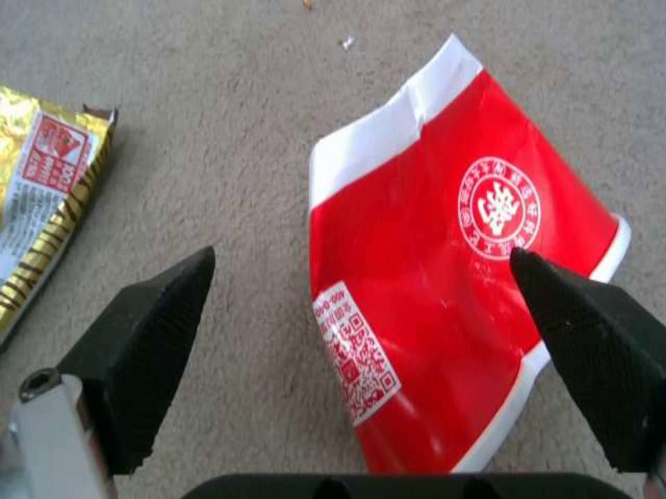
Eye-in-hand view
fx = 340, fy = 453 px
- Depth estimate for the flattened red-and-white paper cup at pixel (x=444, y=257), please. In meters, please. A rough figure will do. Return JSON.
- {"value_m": 0.15}
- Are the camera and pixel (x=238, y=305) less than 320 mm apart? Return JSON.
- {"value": true}
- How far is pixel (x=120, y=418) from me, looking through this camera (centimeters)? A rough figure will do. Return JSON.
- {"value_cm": 7}
